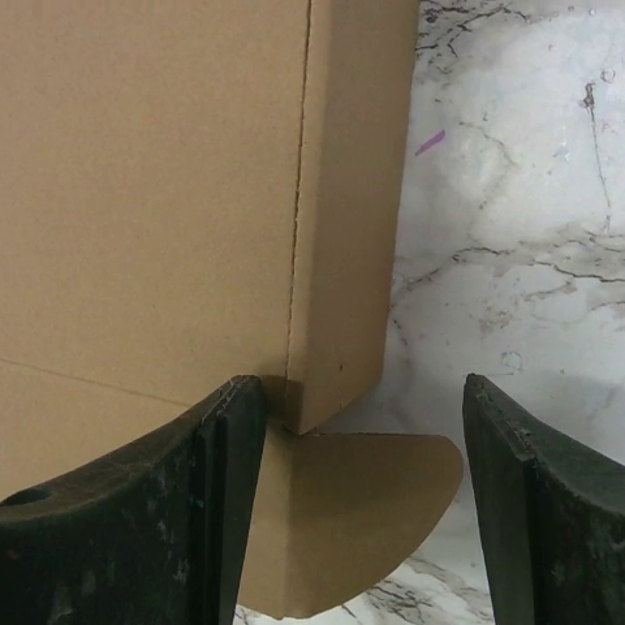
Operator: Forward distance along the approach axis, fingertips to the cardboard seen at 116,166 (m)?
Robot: 0.051 m along the approach axis.
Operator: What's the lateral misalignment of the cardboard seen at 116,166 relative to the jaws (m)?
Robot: Estimate: 0.068 m left.
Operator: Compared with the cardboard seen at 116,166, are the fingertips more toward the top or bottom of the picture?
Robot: The fingertips are closer to the bottom edge than the cardboard seen at 116,166.
